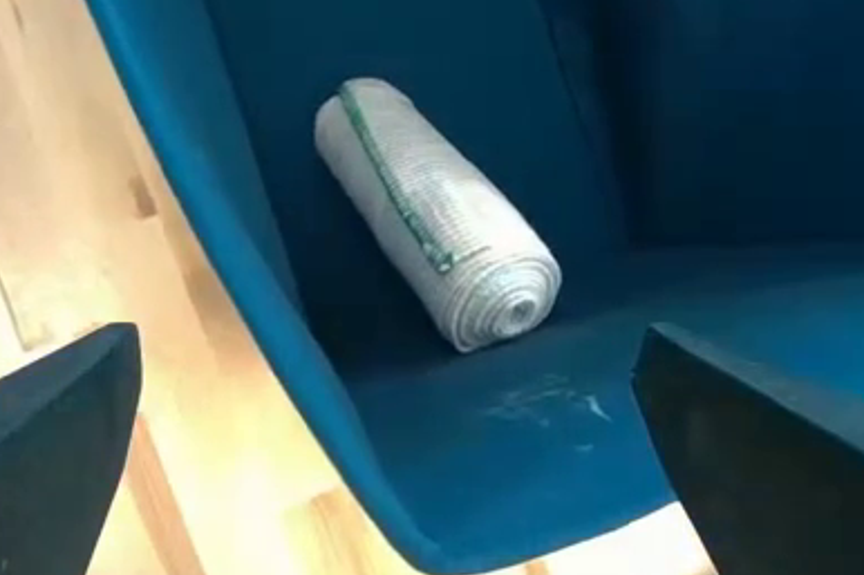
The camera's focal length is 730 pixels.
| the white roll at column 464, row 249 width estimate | 5.6 centimeters. |
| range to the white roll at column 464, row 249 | 28.9 centimeters. |
